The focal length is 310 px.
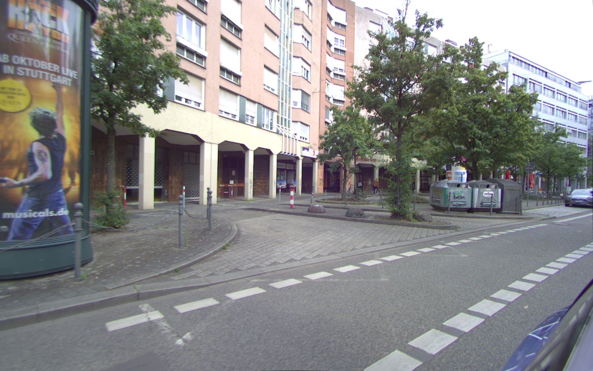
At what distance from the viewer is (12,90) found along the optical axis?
4.19 metres

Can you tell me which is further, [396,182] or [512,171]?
[512,171]

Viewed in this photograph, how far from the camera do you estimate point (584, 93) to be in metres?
67.9

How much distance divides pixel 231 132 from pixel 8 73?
13.6 meters

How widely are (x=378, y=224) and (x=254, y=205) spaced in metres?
7.73

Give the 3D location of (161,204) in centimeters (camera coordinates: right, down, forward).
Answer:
(-660, 107, 1540)

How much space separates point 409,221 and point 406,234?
2.01m

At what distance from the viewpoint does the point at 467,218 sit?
13893 mm

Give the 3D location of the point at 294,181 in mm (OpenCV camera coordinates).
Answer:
(194, -77, 31034)

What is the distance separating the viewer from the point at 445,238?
8919mm

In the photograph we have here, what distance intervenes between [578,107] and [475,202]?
245 feet

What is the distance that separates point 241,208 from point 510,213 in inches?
529

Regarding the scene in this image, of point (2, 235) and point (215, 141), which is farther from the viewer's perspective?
point (215, 141)

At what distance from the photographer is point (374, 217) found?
1218cm

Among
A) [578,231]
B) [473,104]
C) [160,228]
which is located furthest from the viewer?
[473,104]

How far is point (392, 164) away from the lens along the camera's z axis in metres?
11.9

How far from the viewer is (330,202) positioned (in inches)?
757

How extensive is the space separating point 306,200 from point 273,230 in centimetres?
1155

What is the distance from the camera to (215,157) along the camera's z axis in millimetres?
20143

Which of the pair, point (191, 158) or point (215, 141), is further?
point (191, 158)

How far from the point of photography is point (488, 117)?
653 inches

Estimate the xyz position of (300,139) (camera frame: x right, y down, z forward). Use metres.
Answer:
(0.66, -3.47, 26.28)

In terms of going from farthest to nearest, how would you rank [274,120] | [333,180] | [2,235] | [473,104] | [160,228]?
[333,180]
[274,120]
[473,104]
[160,228]
[2,235]
